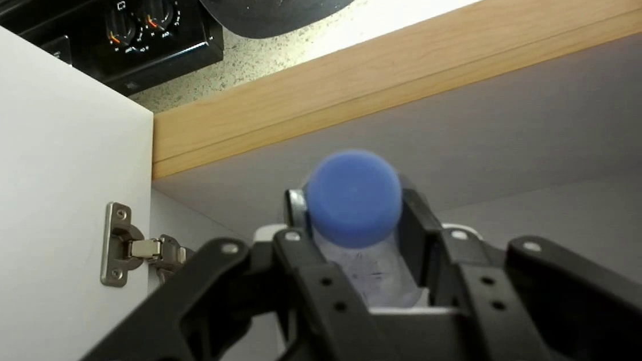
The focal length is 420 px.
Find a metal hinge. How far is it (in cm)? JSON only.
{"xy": [130, 250], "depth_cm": 32.1}
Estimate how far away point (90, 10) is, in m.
0.758
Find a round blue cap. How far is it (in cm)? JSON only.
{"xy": [355, 187], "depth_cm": 15.3}
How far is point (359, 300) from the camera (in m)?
0.092
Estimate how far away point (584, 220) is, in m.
0.475
